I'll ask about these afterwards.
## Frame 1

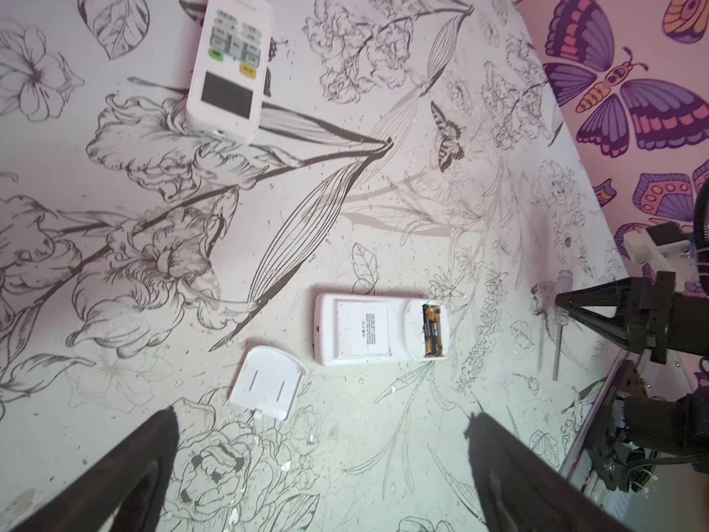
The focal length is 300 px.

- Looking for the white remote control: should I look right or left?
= left
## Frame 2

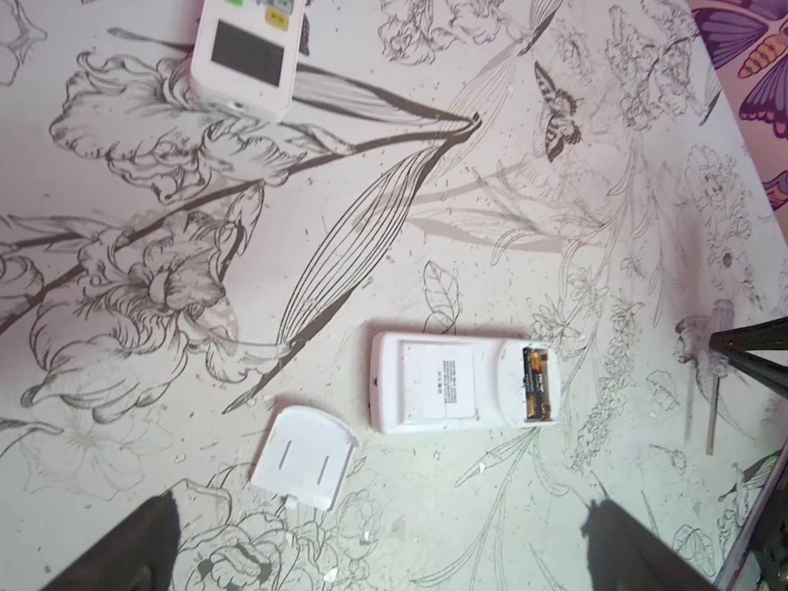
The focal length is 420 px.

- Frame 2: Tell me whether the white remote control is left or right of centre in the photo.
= left
